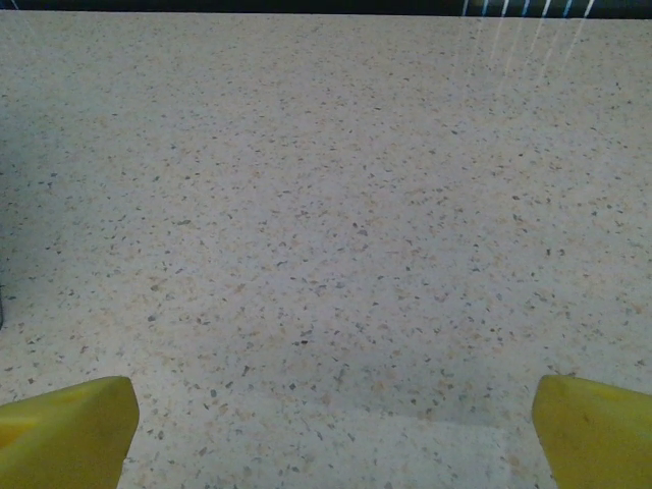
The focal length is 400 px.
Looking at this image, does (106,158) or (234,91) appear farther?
(234,91)

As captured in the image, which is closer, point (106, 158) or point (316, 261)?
point (316, 261)

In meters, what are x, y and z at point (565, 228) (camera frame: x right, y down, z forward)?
(0.127, -0.011, 0.211)

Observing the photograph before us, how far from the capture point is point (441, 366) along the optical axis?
0.551 feet

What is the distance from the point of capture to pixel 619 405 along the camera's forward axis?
0.07 meters

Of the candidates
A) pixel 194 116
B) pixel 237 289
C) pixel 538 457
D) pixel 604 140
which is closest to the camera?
pixel 538 457

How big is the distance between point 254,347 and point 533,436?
117 mm

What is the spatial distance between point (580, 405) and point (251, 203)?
0.629 ft

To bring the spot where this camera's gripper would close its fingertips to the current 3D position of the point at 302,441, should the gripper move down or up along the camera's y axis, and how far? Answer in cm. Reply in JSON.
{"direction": "down", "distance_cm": 3.9}

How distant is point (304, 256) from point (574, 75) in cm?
26.1

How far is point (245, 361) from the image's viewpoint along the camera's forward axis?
0.570 feet

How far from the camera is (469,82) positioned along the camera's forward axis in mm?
305

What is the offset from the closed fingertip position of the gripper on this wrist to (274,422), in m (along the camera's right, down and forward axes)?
(-0.022, 0.034, 0.064)

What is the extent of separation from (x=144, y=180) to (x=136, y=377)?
0.13 meters

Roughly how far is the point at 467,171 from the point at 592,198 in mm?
70

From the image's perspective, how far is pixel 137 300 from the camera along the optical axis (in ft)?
0.64

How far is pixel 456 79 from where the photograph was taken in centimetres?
30.7

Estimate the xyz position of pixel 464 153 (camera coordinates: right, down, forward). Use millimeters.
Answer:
(87, -60, 252)

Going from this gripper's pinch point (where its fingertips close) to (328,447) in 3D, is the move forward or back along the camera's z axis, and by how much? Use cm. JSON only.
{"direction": "forward", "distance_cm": 5.7}

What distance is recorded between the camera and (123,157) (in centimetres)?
26.7

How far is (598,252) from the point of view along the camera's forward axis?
0.20m

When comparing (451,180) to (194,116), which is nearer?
(451,180)

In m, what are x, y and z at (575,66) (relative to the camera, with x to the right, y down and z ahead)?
(0.195, -0.143, 0.311)

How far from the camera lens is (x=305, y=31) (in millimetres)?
373

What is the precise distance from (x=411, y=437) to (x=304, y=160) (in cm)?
17.2

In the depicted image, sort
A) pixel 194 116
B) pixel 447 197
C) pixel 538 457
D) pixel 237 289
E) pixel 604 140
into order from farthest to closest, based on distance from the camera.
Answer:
1. pixel 194 116
2. pixel 604 140
3. pixel 447 197
4. pixel 237 289
5. pixel 538 457

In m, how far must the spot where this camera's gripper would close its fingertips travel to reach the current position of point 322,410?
0.07
